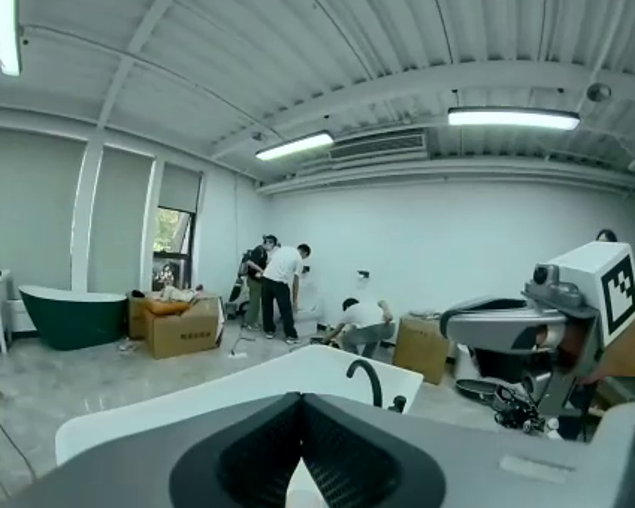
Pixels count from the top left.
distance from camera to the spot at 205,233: 3.453 meters
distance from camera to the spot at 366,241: 3.446 meters
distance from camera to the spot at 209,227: 3.517 meters
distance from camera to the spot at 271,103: 2.300 meters
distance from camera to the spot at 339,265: 3.621 meters
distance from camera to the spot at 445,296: 2.762 meters
